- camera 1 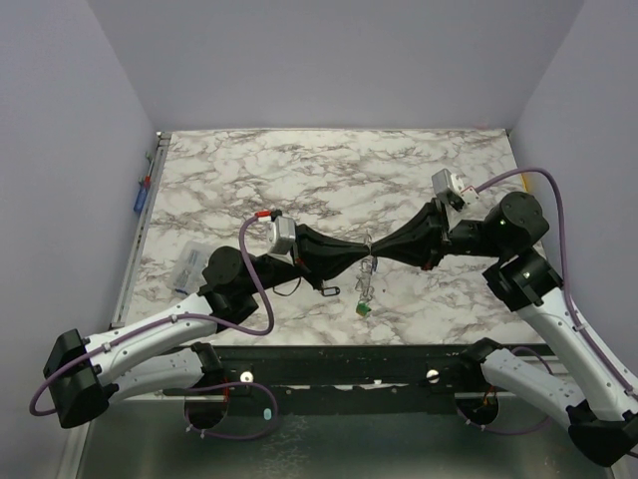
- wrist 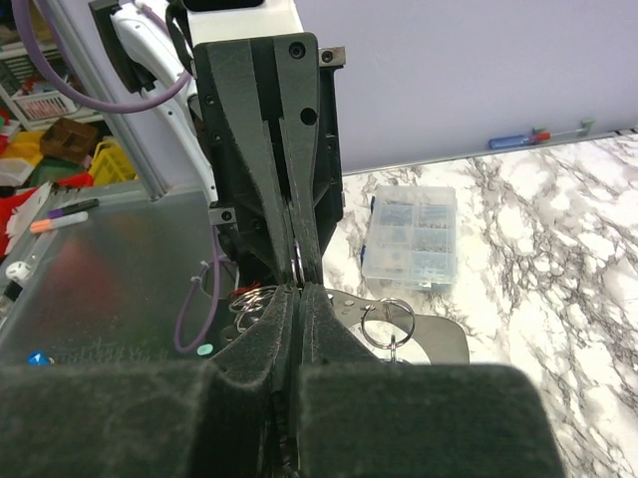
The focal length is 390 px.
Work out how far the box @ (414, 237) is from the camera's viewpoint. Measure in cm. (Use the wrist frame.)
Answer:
about 62.1 cm
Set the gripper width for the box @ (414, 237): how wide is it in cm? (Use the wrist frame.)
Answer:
about 13.8 cm
